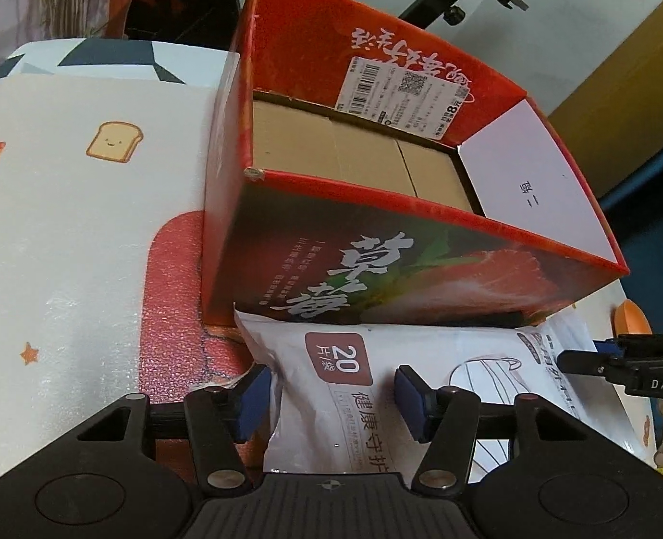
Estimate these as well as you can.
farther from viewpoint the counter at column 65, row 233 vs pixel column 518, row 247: the counter at column 65, row 233
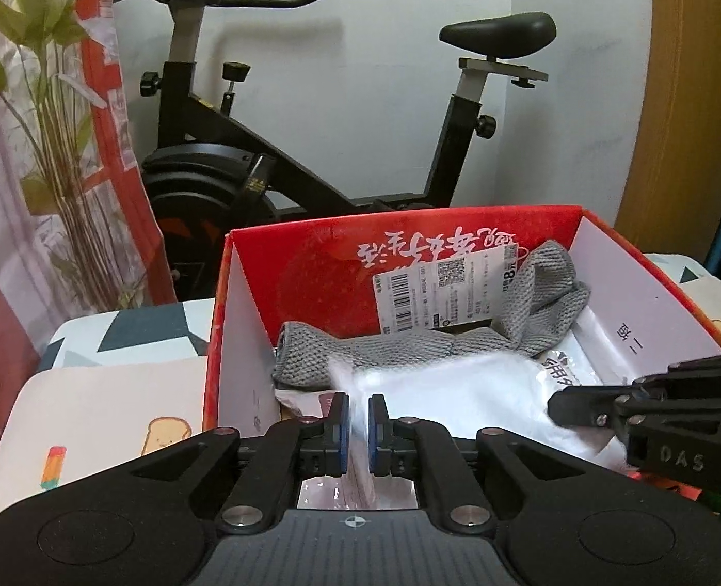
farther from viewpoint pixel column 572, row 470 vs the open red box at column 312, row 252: the open red box at column 312, row 252
